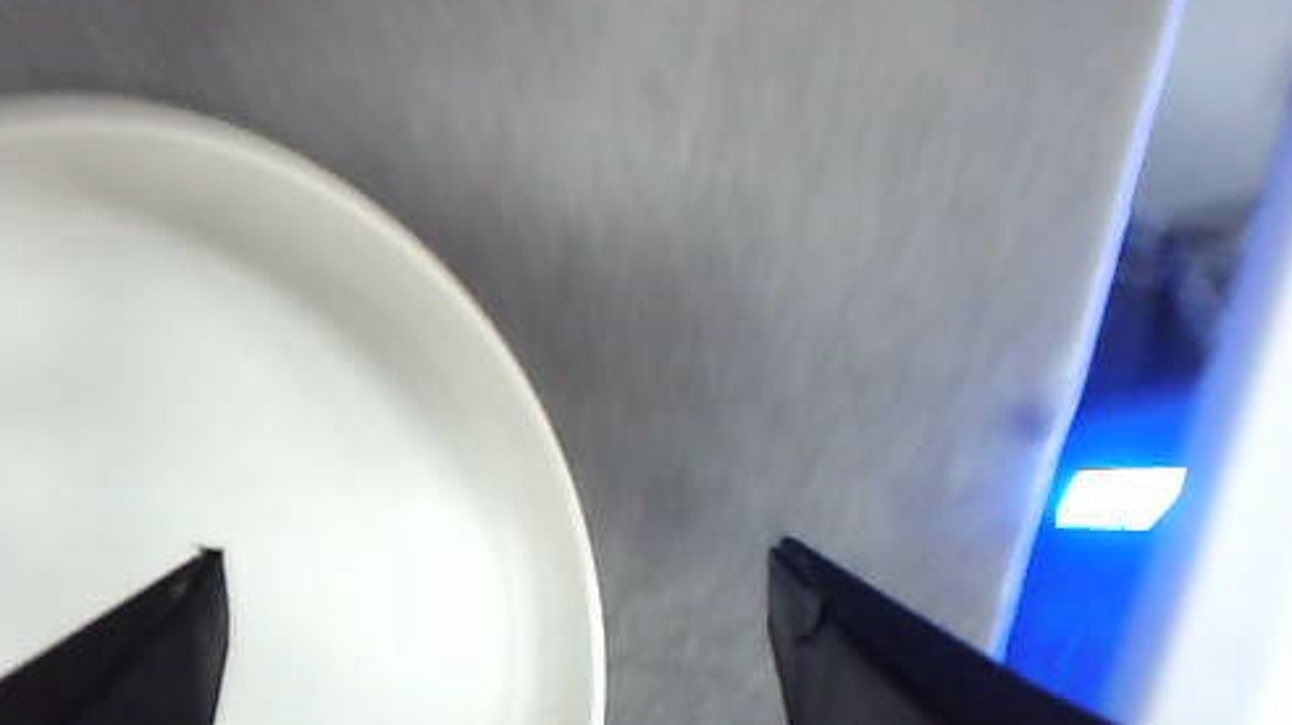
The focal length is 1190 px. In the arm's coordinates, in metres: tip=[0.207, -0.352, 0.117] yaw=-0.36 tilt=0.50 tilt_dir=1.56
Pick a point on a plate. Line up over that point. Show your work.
Plate: at (45, 342)
Spot straight below the gripper: (601, 535)
Error right in the picture ≈ -0.118 m
Error up in the picture ≈ 0.041 m
Picture right, in the arm's axes = (cos(yaw), sin(yaw)) = (cos(-0.36), sin(-0.36)) = (0.936, -0.352)
Picture up, in the arm's axes = (-sin(yaw), cos(yaw)) = (0.352, 0.936)
Move = error right × picture right + error up × picture up = -0.118 × (0.936, -0.352) + 0.041 × (0.352, 0.936) = (-0.096, 0.080) m
Target = tip + move = (0.207, -0.352) + (-0.096, 0.080) = (0.111, -0.272) m
Distance to move = √((-0.096)² + 0.080²) = 0.125 m
Lined up to begin with (within 0.02 m)? 0.125 ≥ 0.02, so no
